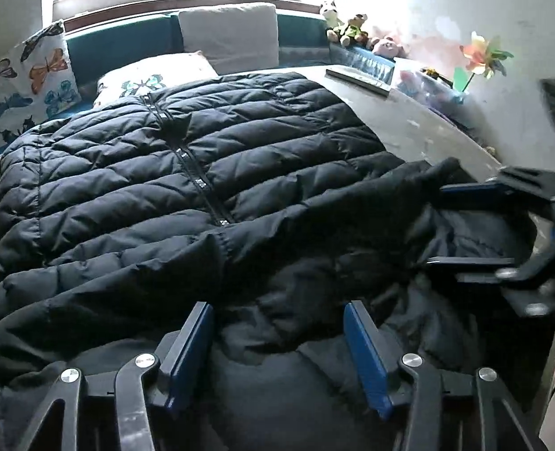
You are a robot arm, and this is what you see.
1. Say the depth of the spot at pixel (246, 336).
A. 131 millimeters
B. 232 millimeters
A
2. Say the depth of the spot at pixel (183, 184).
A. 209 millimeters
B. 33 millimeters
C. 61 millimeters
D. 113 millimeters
A
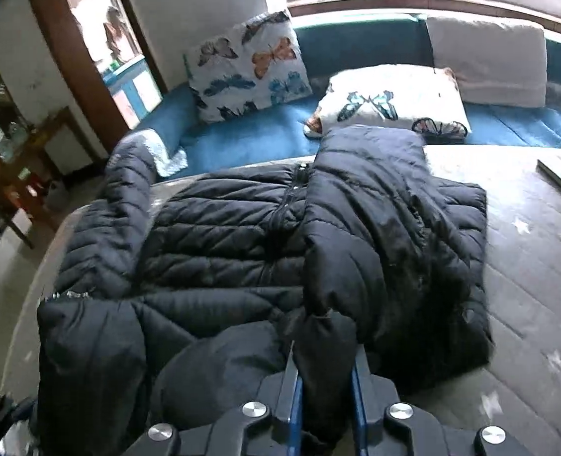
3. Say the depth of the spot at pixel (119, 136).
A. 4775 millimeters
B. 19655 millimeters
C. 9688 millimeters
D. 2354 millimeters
D
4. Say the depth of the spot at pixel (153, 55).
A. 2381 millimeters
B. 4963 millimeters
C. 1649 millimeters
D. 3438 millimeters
C
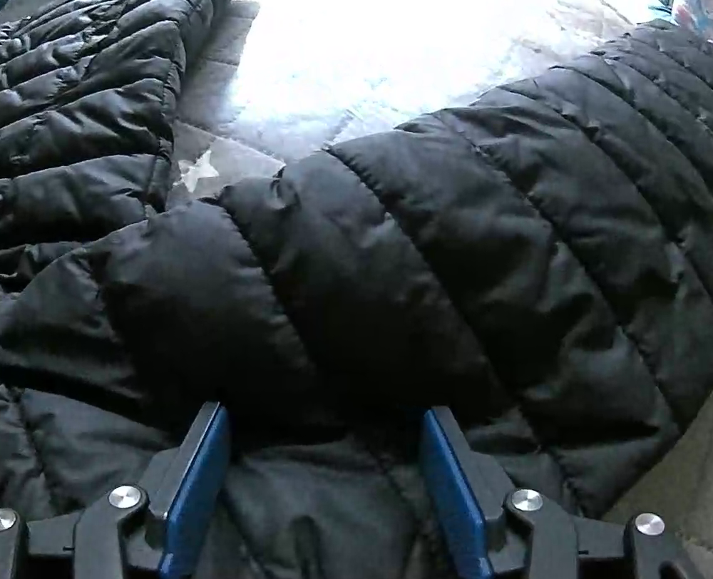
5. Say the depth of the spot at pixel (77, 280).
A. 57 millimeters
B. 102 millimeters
B
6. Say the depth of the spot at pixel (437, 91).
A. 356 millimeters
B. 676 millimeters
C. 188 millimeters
C
